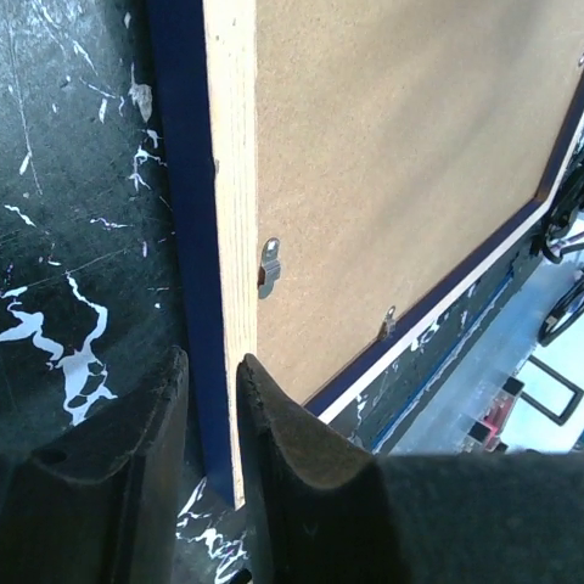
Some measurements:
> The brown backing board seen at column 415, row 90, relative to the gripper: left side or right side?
Right!
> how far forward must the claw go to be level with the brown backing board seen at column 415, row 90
Approximately 103 millimeters.
